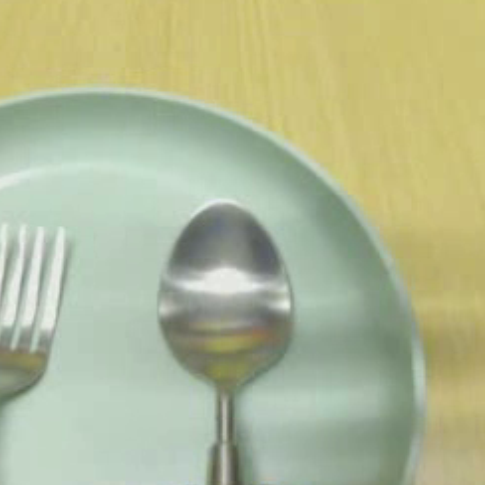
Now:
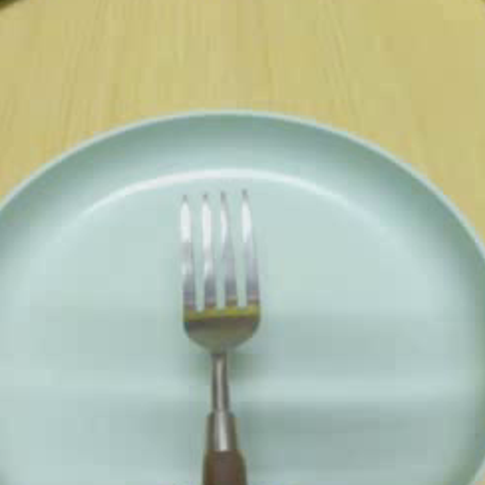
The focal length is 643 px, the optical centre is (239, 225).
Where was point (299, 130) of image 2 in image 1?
[178, 108]
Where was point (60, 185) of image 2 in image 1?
out of view
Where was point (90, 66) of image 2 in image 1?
out of view
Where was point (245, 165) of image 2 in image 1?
[117, 155]
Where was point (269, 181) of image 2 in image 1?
[145, 174]
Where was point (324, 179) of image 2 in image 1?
[212, 170]
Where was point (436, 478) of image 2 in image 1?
out of view
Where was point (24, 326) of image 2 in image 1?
out of view
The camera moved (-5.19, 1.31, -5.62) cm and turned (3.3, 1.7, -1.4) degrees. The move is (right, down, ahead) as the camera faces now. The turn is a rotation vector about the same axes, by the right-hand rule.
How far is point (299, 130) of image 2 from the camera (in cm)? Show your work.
In image 1: (178, 108)
Lens distortion: too large to triangulate
Estimated depth: about 27.3 cm
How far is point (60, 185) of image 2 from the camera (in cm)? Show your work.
In image 1: out of view, so can't triangulate
Estimated depth: about 25.6 cm
